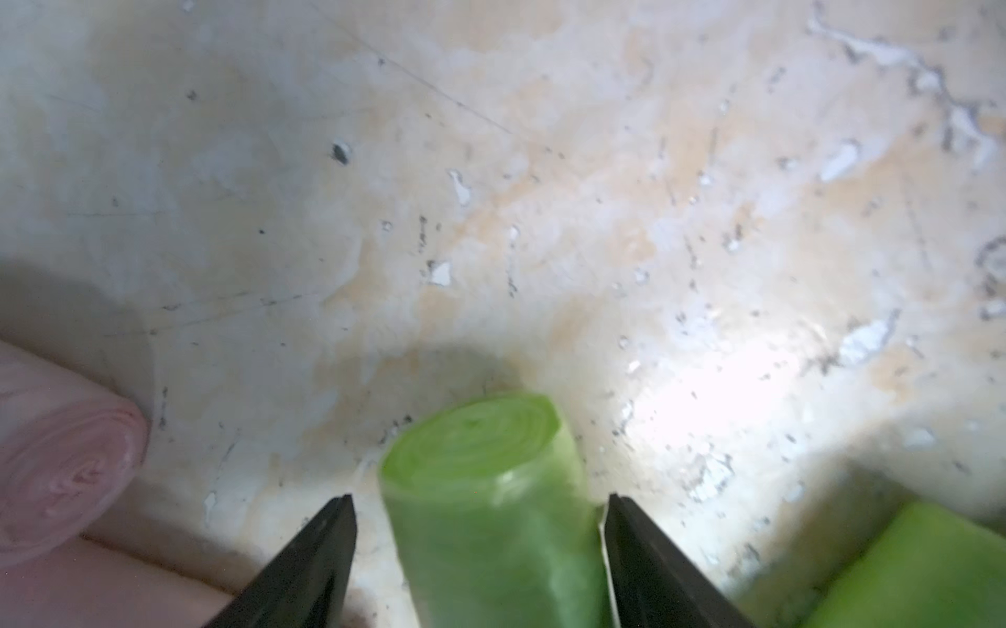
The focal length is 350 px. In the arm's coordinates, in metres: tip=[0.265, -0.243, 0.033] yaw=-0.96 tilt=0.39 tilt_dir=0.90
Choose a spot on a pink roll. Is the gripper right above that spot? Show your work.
Pink roll: pixel (75, 435)
Spot straight below the gripper: (493, 473)
Offset right in the picture: about -0.124 m
Offset up in the picture: about 0.017 m
Picture right, in the arm's axes = (cos(yaw), sin(yaw)) = (cos(-0.96), sin(-0.96)) = (0.574, -0.819)
Picture up, in the arm's axes = (-sin(yaw), cos(yaw)) = (0.819, 0.574)
Move = offset right * picture right + offset up * picture up = -0.124 * (0.574, -0.819) + 0.017 * (0.819, 0.574) = (-0.057, 0.111) m
Goal = tip + move = (0.265, -0.243) + (-0.057, 0.111) = (0.208, -0.132) m
Length of the move = sqrt((-0.057)^2 + 0.111^2) = 0.125 m
Lined up (within 0.02 m)? 0.125 >= 0.02, so no
